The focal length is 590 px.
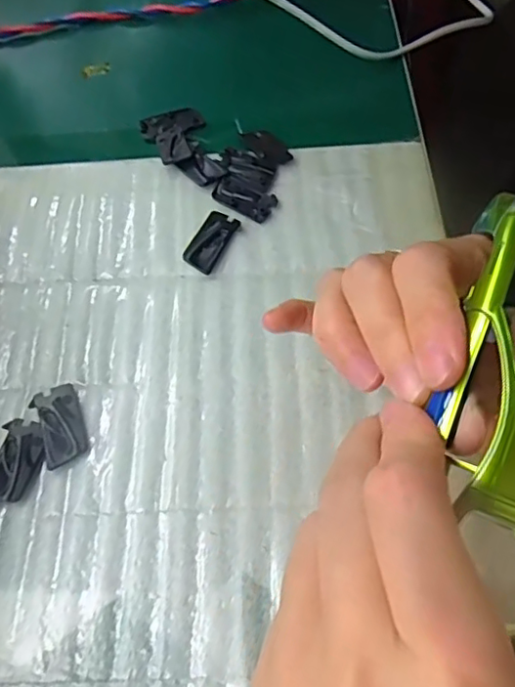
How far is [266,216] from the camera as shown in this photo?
11.38 inches

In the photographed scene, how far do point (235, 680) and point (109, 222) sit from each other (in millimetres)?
207

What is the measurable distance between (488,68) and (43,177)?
1.06 m

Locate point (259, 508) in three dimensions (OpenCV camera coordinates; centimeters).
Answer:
(0.1, 6.2, 22.3)

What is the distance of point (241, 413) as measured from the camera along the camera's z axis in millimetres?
240

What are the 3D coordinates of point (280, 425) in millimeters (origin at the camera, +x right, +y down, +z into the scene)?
(9, 33, 238)

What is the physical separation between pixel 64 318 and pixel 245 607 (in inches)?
5.75

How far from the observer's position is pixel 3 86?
38.6cm

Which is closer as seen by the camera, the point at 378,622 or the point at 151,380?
the point at 378,622

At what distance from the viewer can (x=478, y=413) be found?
0.14 metres

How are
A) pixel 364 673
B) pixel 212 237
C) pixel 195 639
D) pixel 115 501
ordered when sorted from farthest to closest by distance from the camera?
1. pixel 212 237
2. pixel 115 501
3. pixel 195 639
4. pixel 364 673

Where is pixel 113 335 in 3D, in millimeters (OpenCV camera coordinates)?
(-64, -4, 263)

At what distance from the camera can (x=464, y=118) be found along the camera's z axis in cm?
115.3

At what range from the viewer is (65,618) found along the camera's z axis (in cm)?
20.8

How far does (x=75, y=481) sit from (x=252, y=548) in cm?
7.3

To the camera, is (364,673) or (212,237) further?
(212,237)

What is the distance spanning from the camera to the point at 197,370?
250mm

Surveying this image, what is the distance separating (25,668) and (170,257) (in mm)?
174

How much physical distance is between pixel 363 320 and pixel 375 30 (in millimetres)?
287

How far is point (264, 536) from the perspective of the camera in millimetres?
218

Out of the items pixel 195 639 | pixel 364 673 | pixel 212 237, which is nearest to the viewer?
pixel 364 673

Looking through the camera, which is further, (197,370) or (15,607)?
(197,370)

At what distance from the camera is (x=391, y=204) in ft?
0.95
